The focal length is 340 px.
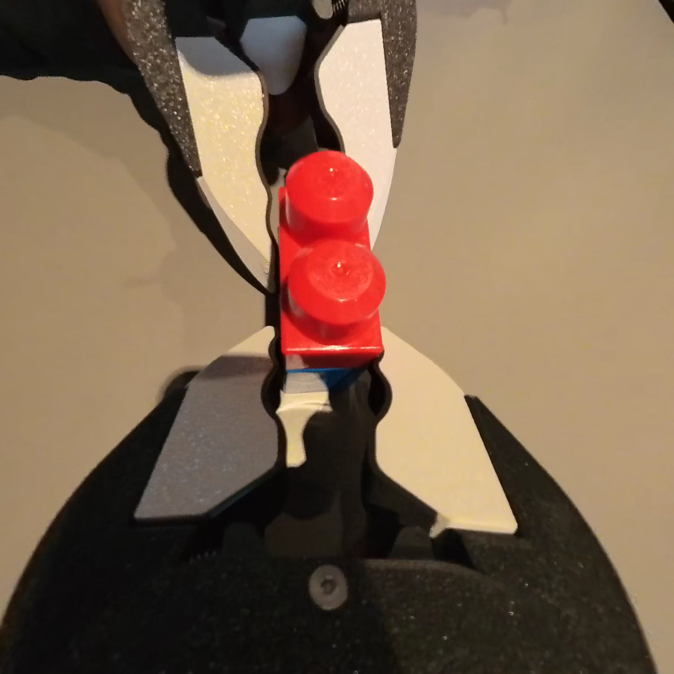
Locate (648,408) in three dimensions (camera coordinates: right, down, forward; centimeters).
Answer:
(16.6, 3.9, 18.5)

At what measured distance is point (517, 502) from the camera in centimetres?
6.4

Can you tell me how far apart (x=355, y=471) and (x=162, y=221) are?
155 millimetres

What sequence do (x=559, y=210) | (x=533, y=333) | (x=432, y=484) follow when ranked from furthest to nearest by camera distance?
(x=559, y=210)
(x=533, y=333)
(x=432, y=484)

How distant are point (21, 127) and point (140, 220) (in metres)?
0.08

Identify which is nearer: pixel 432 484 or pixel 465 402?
pixel 432 484

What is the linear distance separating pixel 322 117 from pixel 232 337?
99 mm

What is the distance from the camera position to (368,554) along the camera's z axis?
0.439 feet

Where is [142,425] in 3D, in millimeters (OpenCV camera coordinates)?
(-46, 21, 77)

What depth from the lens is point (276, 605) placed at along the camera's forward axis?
44 millimetres

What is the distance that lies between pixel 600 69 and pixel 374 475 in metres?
0.40

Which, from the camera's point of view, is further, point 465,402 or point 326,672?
point 465,402

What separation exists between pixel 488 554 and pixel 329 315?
6.0 centimetres

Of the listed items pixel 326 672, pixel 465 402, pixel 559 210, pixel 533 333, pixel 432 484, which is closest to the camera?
pixel 326 672

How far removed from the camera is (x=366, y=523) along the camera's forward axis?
0.452ft

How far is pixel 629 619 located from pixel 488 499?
2.3 cm

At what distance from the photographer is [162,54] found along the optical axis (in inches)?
4.47

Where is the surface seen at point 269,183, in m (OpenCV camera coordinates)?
(-0.039, -0.087, 0.195)

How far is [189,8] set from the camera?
0.11 metres

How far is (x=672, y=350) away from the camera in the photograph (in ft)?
0.67

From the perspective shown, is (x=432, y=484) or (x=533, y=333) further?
(x=533, y=333)

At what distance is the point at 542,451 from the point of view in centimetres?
16.5

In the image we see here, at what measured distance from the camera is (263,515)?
7.2 centimetres
